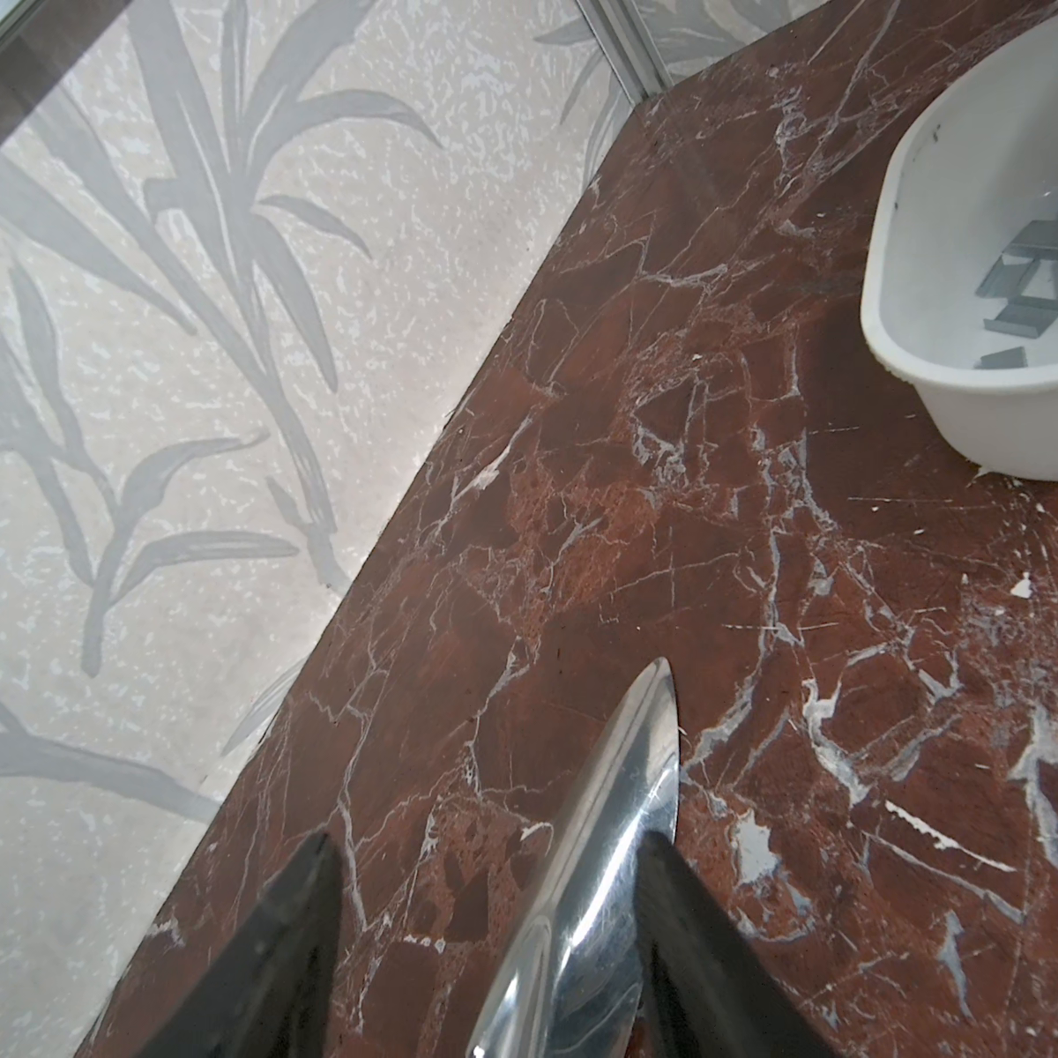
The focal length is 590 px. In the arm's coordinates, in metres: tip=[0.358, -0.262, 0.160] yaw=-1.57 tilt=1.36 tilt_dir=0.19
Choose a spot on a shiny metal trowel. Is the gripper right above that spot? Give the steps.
Shiny metal trowel: at (568, 979)
Spot straight below the gripper: (820, 1018)
Offset right in the picture ≈ -0.073 m
Offset up in the picture ≈ 0.016 m
Picture right, in the arm's axes = (cos(yaw), sin(yaw)) = (cos(-1.57), sin(-1.57)) = (0.001, -1.000)
Picture up, in the arm's axes = (-sin(yaw), cos(yaw)) = (1.000, 0.001)
Move = offset right × picture right + offset up × picture up = -0.073 × (0.001, -1.000) + 0.016 × (1.000, 0.001) = (0.016, 0.073) m
Target = tip + move = (0.358, -0.262) + (0.016, 0.073) = (0.374, -0.189) m
Length of the move = √(0.016² + 0.073²) = 0.075 m
Lined up (within 0.02 m)? 0.075 ≥ 0.02, so no
